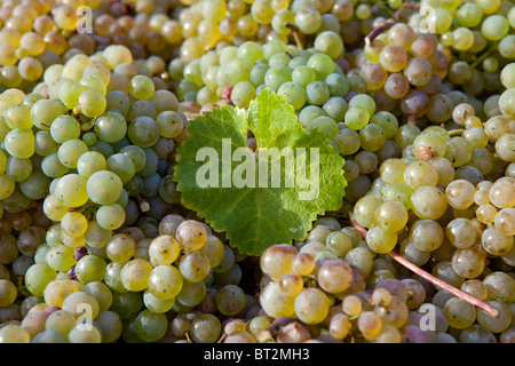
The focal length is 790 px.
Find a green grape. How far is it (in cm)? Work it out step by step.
Location: (104, 188)
Opposite edges: (87, 184), (121, 189)
Size in the image = √((121 − 87)² + (189 − 184)²) = 34 px
True size ≈ 1.3 cm
Depth = focal length × true size / size in the image = 790 × 1.3 / 34 = 30.2 cm
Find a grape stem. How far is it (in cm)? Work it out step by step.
Location: (432, 277)
Opposite edges: (350, 222), (496, 316)
Size in the image = √((496 − 350)² + (316 − 222)²) = 174 px
True size ≈ 6.5 cm
Depth = focal length × true size / size in the image = 790 × 6.5 / 174 = 29.5 cm
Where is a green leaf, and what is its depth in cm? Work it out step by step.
Location: (272, 178)
Opposite edges: (179, 151), (341, 197)
Size in the image = √((341 − 179)² + (197 − 151)²) = 168 px
True size ≈ 7.2 cm
Depth = focal length × true size / size in the image = 790 × 7.2 / 168 = 33.9 cm
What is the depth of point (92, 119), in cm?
32.7
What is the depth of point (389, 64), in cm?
36.1
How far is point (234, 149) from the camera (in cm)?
34.5
